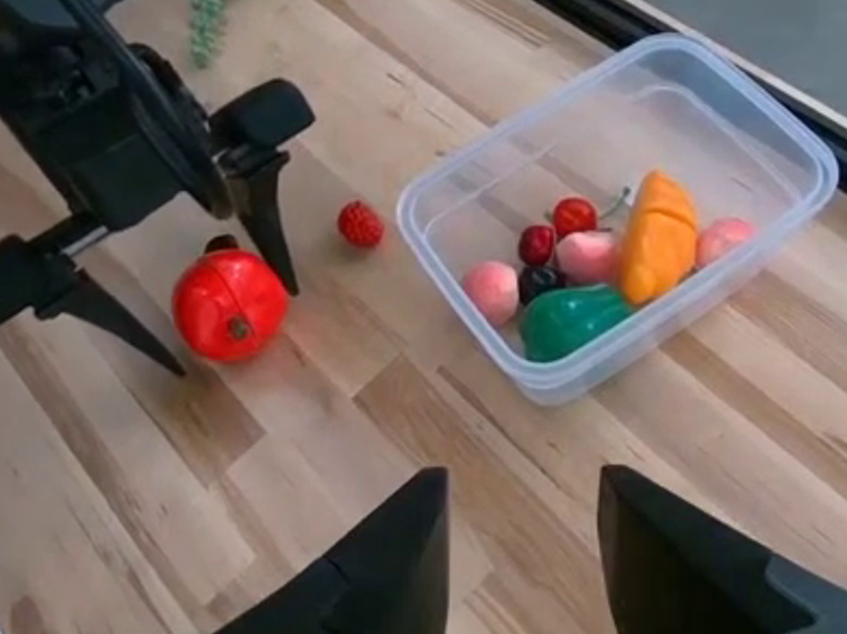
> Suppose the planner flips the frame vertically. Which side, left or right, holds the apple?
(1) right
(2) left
(2)
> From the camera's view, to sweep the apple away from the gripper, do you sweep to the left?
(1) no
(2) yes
(2)
